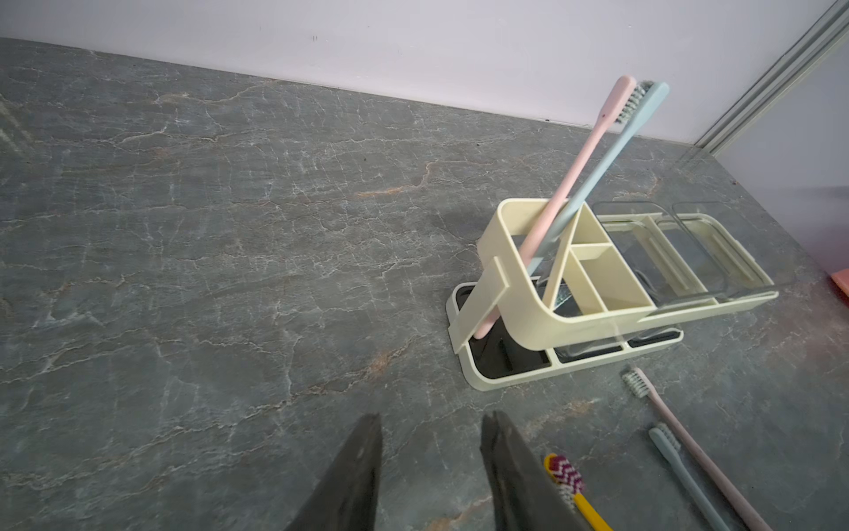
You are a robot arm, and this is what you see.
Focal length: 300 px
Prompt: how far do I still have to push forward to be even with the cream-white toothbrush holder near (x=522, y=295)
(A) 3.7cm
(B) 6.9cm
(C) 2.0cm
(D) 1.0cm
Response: (B)

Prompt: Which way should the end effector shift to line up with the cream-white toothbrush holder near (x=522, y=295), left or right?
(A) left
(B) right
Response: (B)

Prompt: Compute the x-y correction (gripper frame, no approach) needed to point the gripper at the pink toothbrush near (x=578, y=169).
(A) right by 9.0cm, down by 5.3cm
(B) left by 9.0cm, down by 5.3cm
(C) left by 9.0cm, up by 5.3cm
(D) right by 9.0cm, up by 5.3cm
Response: (D)

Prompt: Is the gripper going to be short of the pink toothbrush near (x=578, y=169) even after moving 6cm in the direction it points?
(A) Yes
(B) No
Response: (A)

